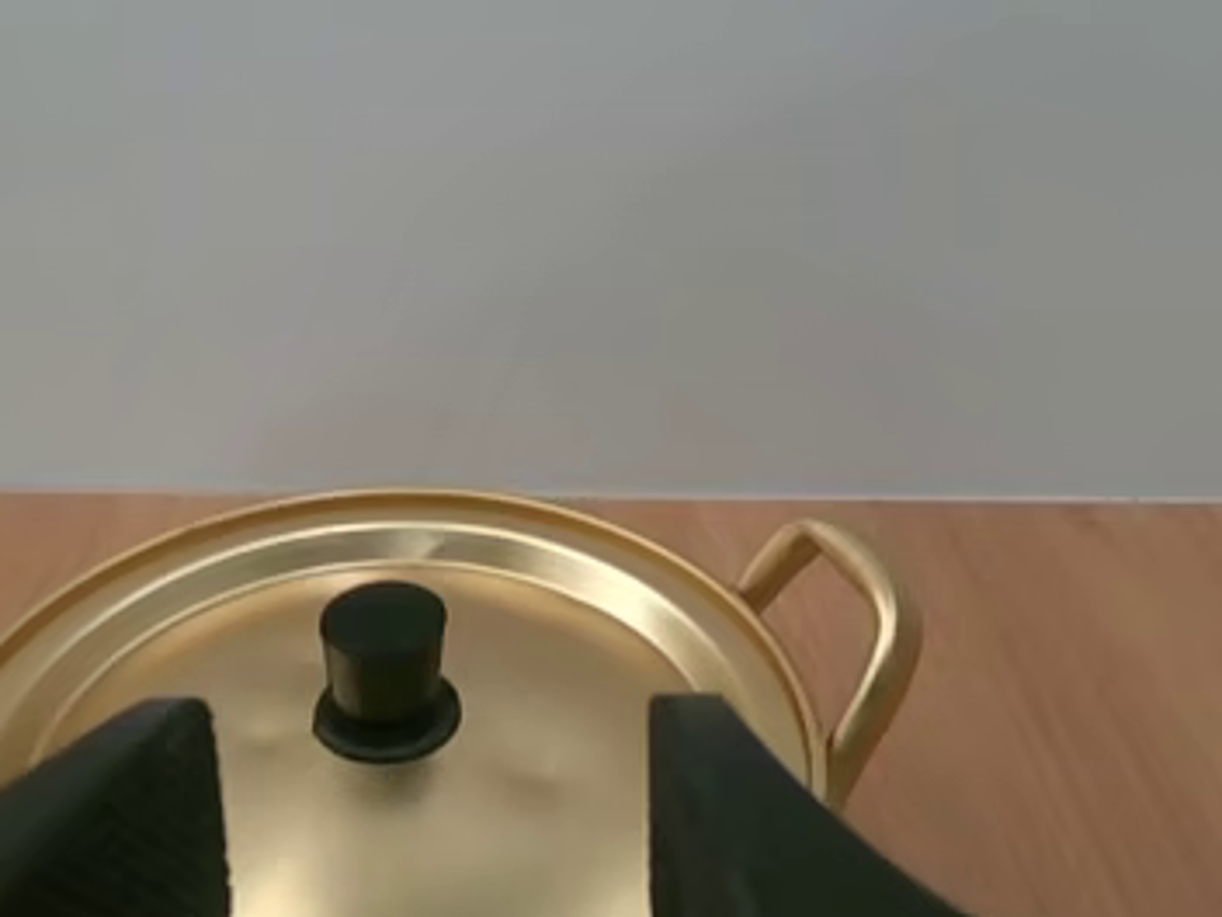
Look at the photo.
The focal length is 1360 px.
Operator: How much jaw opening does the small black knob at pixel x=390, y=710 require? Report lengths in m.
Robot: My estimate is 0.02 meters.
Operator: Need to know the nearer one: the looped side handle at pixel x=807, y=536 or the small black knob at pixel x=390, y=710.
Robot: The small black knob is nearer the lens.
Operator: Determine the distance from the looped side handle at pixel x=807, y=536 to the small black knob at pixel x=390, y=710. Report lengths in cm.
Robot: The distance is about 10 centimeters.
